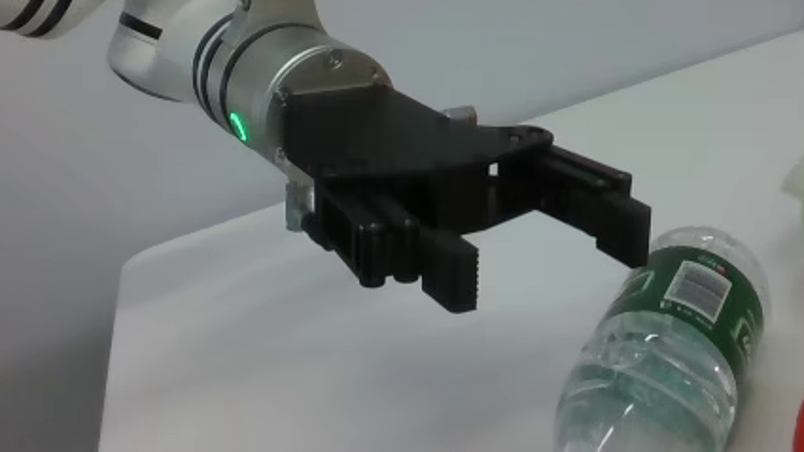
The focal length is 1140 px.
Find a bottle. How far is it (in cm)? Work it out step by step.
Position in the image: (647, 403)
Edges: (581, 355), (737, 407)
Size in the image = √((737 − 581)² + (407 − 355)²) = 164 px
Real size ≈ 5.9 cm
Depth = focal length × real size / size in the image = 1140 × 5.9 / 164 = 41.0 cm
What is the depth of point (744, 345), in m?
0.45
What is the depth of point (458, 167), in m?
0.39
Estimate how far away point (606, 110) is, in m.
0.90
